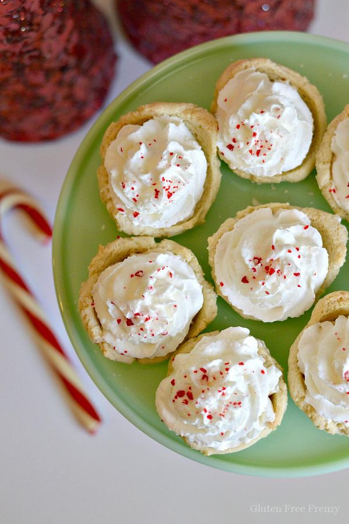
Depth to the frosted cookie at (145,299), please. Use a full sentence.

In this image, the depth of the frosted cookie at (145,299) is roughly 41.5 centimetres.

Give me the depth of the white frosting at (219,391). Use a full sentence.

Looking through the camera, the white frosting at (219,391) is about 40.6 centimetres away.

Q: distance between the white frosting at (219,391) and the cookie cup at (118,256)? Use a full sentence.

The cookie cup at (118,256) lies at a distance from the white frosting at (219,391) of about 9.1 centimetres.

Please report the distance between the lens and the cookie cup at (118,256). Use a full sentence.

From where the picture was taken, the cookie cup at (118,256) is about 44.0 centimetres away.

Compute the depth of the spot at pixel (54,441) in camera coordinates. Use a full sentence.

From the lens, the spot at pixel (54,441) is about 56.1 centimetres away.

